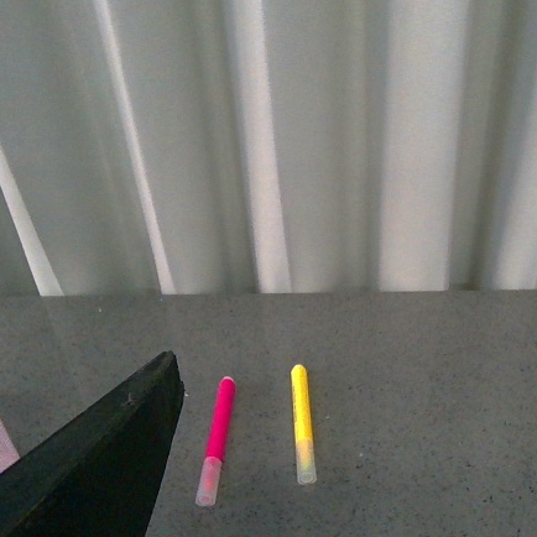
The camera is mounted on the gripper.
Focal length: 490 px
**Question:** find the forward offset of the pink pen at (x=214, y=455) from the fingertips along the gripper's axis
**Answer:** 0.200 m

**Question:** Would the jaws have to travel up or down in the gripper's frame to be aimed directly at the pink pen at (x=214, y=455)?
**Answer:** Down

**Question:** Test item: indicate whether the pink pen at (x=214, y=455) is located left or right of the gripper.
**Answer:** Left

